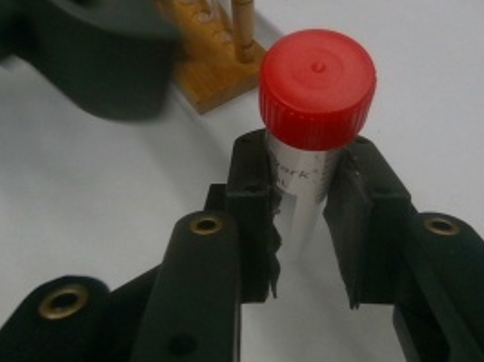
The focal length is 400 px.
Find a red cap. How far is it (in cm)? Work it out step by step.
Location: (317, 73)
Edges: (318, 30), (318, 150)
Size in the image = 150 - 30 = 120 px
True size ≈ 2.0 cm
Depth = focal length * true size / size in the image = 400 * 2.0 / 120 = 6.7 cm
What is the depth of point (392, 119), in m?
0.273
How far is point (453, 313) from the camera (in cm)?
5.2
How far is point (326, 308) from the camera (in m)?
0.200
